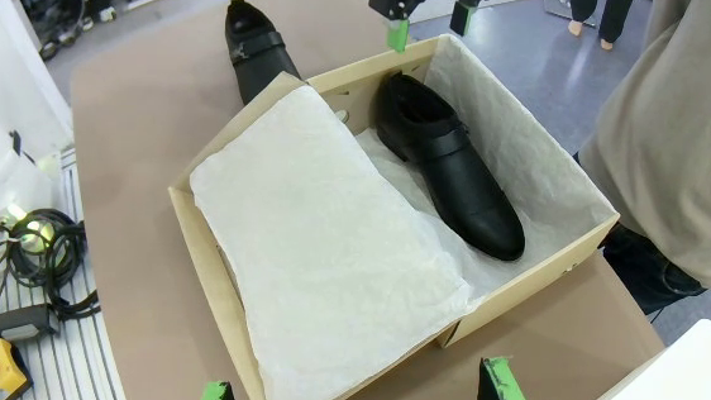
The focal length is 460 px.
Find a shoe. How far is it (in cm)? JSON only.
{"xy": [419, 127], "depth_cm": 52.2}
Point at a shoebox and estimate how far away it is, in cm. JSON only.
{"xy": [566, 215], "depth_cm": 51.2}
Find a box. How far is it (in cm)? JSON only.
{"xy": [349, 86], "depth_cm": 56.2}
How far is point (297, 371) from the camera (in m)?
0.445
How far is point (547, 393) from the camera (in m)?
0.448
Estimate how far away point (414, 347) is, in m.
0.375
